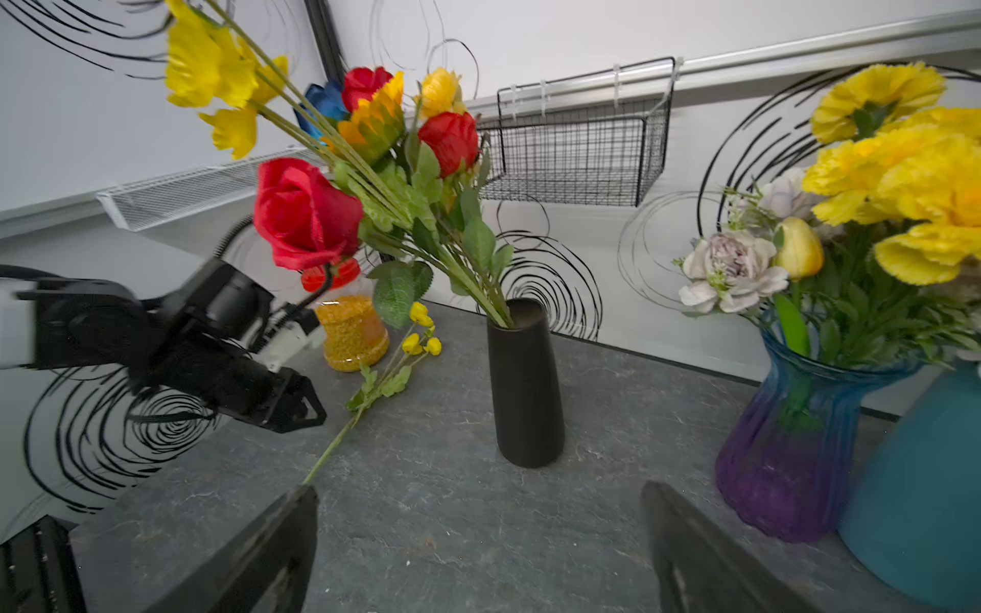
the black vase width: 81 mm
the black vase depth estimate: 422 mm
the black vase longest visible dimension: 214 mm
